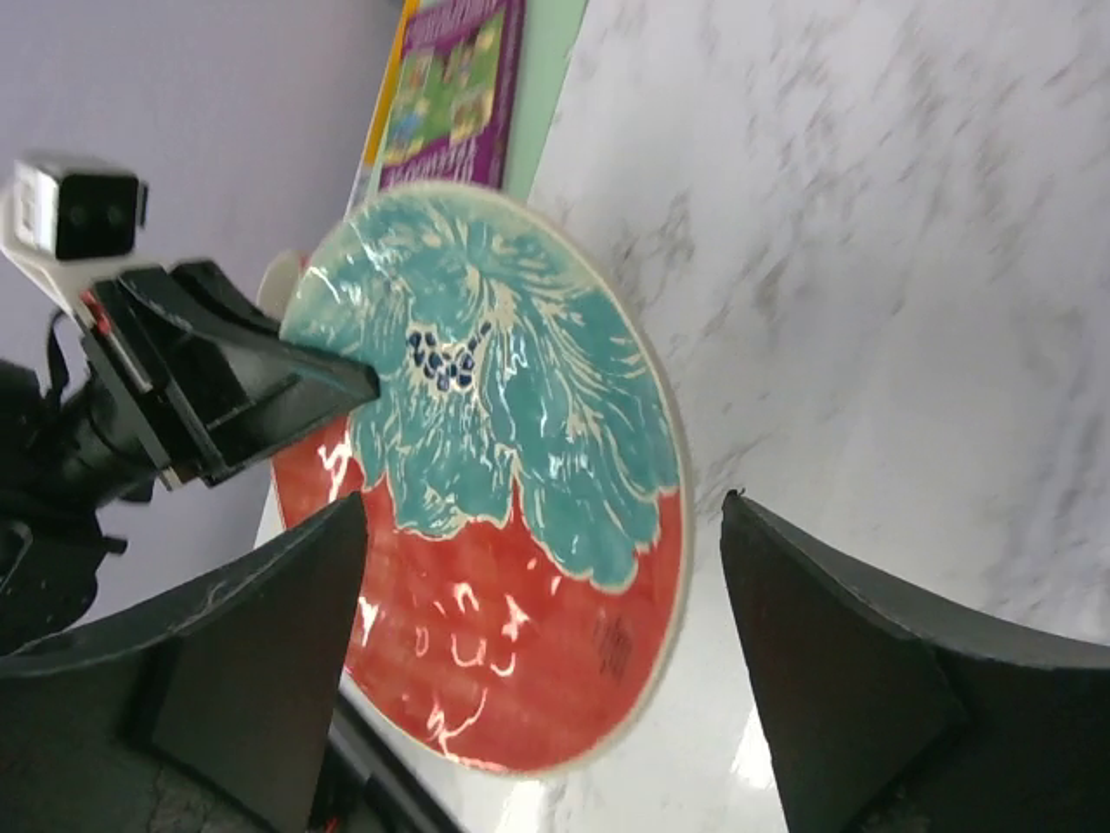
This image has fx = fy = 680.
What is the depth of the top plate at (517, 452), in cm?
24.0
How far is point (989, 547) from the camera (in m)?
0.305
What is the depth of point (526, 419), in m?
0.240
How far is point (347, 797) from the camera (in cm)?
57.1
